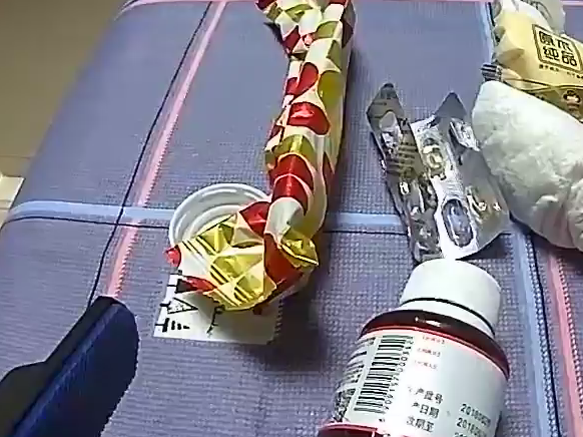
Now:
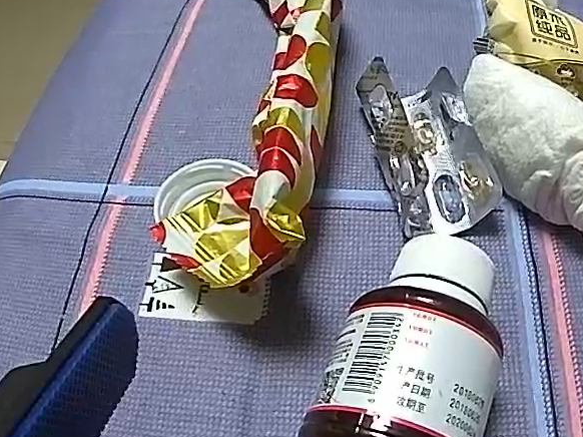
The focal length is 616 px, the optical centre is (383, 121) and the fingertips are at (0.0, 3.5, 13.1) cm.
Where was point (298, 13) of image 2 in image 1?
[309, 39]
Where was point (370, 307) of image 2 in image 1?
[380, 329]
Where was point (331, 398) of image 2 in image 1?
[342, 417]
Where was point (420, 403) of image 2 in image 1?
[428, 422]
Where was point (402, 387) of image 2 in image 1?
[411, 407]
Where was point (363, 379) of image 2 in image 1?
[373, 399]
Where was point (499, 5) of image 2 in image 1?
[507, 31]
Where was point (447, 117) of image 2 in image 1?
[455, 143]
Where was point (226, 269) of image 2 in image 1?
[241, 291]
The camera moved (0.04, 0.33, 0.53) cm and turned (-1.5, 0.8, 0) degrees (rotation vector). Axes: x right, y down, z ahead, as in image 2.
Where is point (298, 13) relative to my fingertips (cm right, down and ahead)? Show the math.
Same point in image 1: (309, 39)
Lens distortion: small
Corrected for the turn = (309, 39) rotated by (1.5, -0.8, 0) degrees = (300, 22)
Shift in y = 22 - 13 = 9 px, too small to triangulate
Estimated depth ≈ 23.7 cm
Right of the camera = (x - centre x) × depth / focal length = (298 - 383) × 23.7 / 616 = -3.3 cm
Down from the camera = (y - centre y) × depth / focal length = (13 - 121) × 23.7 / 616 = -4.2 cm
From the fingertips = (right, down, depth) - fingertips = (-3.3, -4.2, 23.7) - (0.0, 3.5, 13.1) = (-3.3, -7.7, 10.6) cm
Would closing now pinch that exact spot? no
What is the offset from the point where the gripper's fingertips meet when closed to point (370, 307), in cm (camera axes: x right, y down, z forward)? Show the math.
Same point in image 1: (380, 329)
Lens distortion: small
Corrected for the turn = (380, 329) rotated by (1.5, -0.8, 0) degrees = (371, 311)
Shift in y = 311 - 307 = 4 px, too small to triangulate
Estimated depth ≈ 15.0 cm
Right of the camera ≈ -0.3 cm
Down from the camera ≈ 4.7 cm
From the fingertips = (right, down, depth) - fingertips = (-0.3, 4.7, 15.0) - (0.0, 3.5, 13.1) = (-0.3, 1.2, 1.9) cm
Would closing now pinch that exact spot? no
